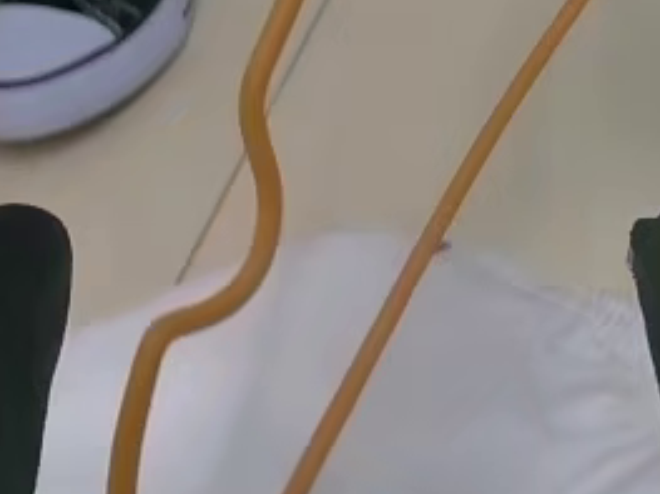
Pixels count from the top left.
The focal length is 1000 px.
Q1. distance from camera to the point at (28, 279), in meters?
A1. 0.090 m

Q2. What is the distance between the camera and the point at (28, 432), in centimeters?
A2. 8.6 cm

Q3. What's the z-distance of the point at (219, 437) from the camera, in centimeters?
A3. 31.3 cm

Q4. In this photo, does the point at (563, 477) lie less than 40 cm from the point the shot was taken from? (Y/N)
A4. Y

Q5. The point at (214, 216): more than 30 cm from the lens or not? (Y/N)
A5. Y

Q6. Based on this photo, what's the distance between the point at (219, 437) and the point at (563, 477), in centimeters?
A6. 10.4 cm

